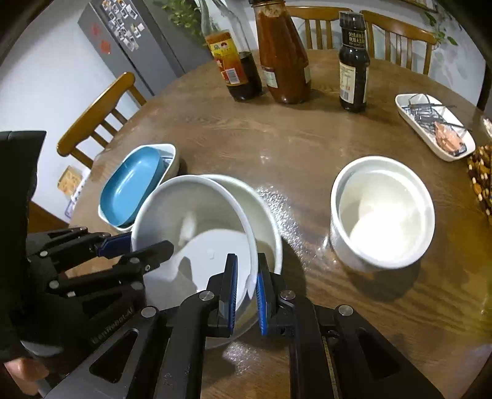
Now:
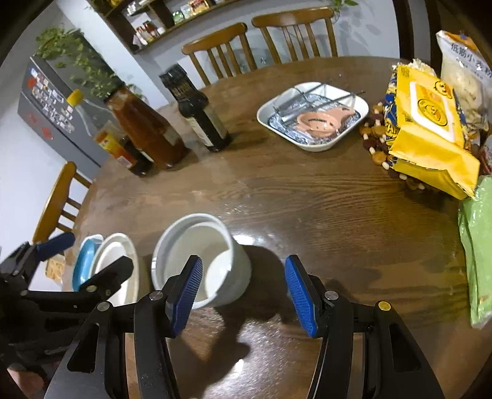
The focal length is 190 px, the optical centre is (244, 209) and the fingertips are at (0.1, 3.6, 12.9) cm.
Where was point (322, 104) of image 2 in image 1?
[441, 121]
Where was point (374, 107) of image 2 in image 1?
[479, 148]
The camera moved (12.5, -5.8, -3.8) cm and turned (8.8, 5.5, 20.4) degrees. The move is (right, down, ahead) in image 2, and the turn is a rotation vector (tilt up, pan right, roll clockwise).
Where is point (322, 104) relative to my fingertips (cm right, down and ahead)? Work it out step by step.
Match in image 1: (441, 121)
Lens distortion: too large to triangulate
Depth by eye ~ 23.0 cm
Right of the camera ~ 11.5 cm
Down from the camera ~ -15.4 cm
Offset = (right, down, depth) - fingertips = (11.5, -15.4, 23.0) - (0.1, 3.6, 12.9) = (11.4, -19.0, 10.1) cm
Is that point where the fingertips would close? no
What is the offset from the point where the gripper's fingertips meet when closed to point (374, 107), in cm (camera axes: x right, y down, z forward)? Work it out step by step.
Match in image 1: (479, 148)
Lens distortion: too large to triangulate
Depth by eye ~ 18.6 cm
Right of the camera ~ 17.8 cm
Down from the camera ~ -14.0 cm
Offset = (right, down, depth) - fingertips = (17.8, -14.0, 18.6) - (0.1, 3.6, 12.9) = (17.7, -17.6, 5.7) cm
Is that point where the fingertips would close? no
